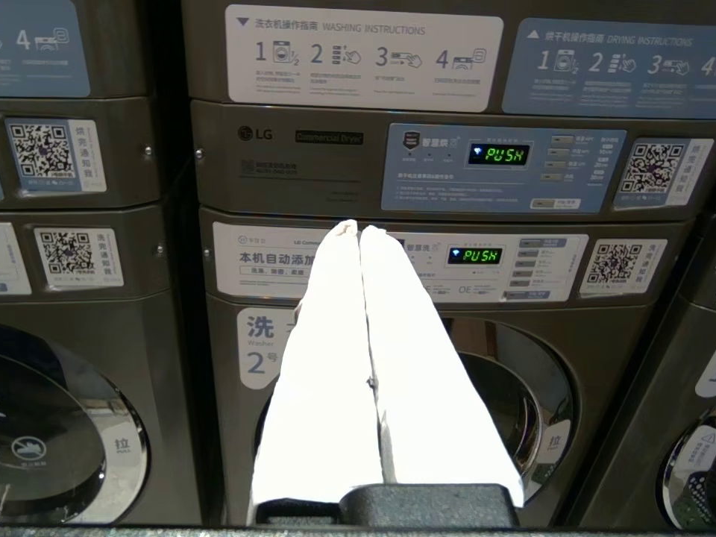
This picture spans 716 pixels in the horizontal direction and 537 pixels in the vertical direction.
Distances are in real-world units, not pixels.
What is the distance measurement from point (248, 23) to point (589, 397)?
2.479 feet

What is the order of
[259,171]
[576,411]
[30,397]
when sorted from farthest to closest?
[576,411] > [30,397] > [259,171]

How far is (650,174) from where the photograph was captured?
63.4 cm

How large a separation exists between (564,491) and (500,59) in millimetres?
823

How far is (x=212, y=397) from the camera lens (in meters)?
0.854

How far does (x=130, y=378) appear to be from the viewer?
2.344 feet

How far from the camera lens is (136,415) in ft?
2.476

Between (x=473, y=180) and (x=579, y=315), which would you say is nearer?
(x=473, y=180)

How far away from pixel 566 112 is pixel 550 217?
0.129 metres

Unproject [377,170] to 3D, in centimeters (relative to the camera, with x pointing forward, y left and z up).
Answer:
(57.8, -2.1, 11.5)

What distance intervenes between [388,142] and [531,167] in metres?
0.175

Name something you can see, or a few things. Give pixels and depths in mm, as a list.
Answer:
- control panels (500, 168): 592 mm

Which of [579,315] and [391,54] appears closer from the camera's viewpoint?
[391,54]

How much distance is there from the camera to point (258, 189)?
22.82 inches

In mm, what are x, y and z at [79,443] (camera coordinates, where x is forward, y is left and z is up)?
(764, 461, -290)

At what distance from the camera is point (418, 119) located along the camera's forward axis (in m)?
0.553

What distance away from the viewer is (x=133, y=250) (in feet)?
2.011

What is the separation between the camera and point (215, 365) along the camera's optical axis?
0.737 m
